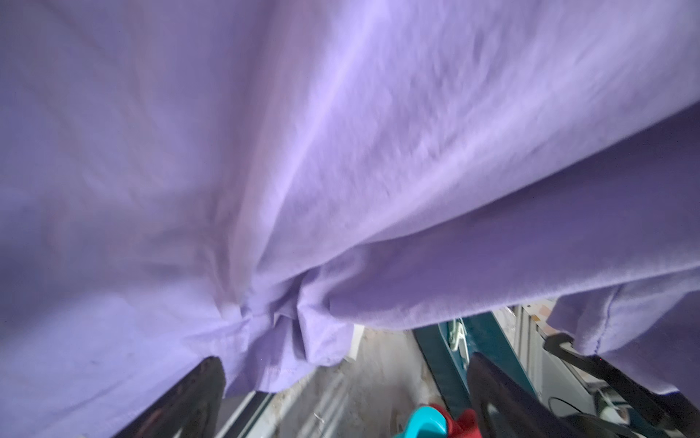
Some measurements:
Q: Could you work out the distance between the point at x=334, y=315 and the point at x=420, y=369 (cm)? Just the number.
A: 23.6
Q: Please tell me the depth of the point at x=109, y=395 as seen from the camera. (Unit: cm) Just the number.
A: 21.7
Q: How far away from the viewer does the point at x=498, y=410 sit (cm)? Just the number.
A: 7.6
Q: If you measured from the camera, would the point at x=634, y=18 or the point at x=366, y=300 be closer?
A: point at x=634, y=18
